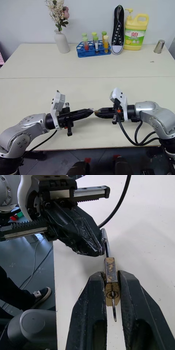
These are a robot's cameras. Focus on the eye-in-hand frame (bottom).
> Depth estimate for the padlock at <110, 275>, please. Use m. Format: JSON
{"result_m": 0.088}
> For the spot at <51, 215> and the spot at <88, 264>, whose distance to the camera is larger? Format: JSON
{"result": "spot at <88, 264>"}
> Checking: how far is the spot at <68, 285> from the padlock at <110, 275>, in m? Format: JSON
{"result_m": 0.148}
